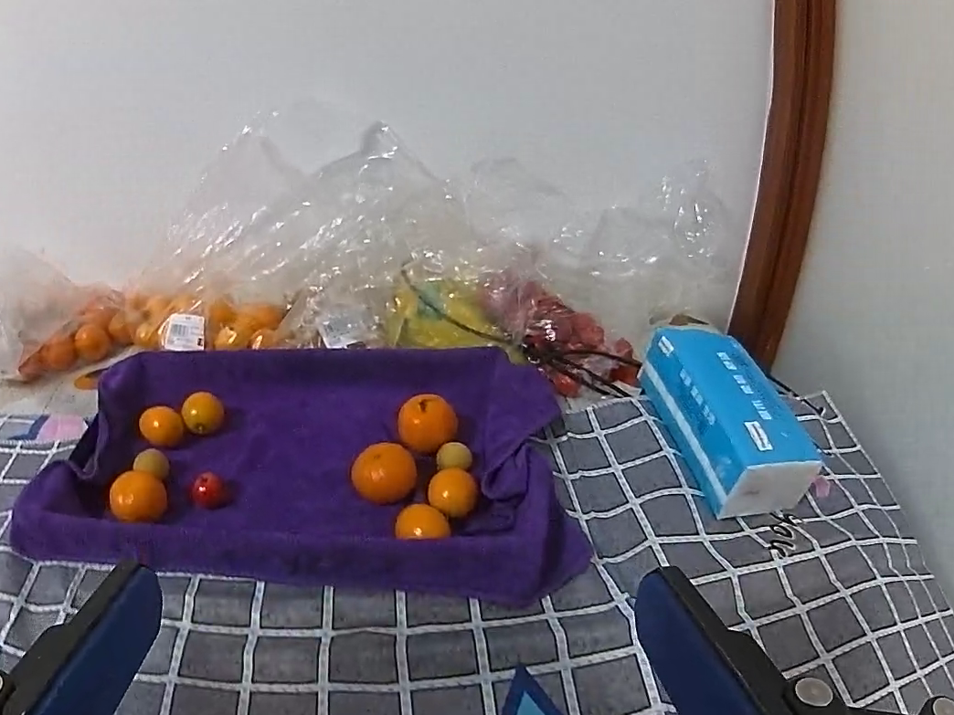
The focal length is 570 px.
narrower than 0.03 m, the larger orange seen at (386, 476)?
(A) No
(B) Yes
(A)
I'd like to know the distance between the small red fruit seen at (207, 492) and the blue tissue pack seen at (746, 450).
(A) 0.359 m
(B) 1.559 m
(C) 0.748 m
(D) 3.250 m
(A)
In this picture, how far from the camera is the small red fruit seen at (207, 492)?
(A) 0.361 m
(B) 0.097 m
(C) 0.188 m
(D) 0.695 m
(A)
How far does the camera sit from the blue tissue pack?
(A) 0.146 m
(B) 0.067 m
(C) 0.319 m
(C)
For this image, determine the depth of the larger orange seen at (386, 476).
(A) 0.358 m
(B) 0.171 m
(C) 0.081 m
(A)
